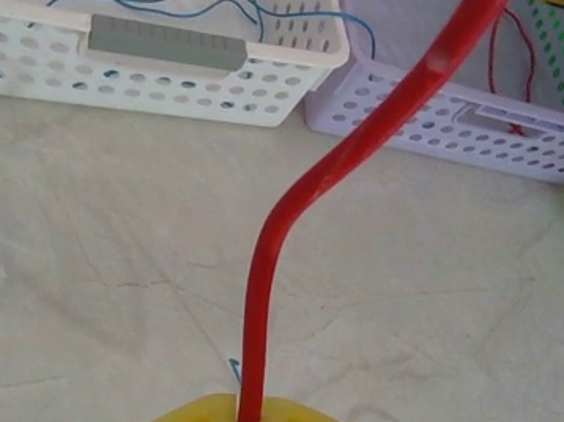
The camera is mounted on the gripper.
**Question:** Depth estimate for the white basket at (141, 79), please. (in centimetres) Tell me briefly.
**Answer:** Around 34 centimetres.

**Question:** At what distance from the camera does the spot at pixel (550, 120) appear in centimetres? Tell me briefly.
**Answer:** Its depth is about 40 centimetres.

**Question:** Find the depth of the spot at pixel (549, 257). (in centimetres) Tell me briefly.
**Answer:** The depth is 46 centimetres.

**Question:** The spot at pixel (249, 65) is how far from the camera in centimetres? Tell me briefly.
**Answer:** I'd say 33 centimetres.

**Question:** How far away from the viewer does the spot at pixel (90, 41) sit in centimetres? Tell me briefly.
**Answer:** Depth: 29 centimetres.

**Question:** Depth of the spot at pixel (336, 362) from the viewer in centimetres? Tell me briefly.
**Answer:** I'd estimate 35 centimetres.

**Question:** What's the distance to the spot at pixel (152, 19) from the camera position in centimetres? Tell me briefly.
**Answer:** Somewhere near 41 centimetres.

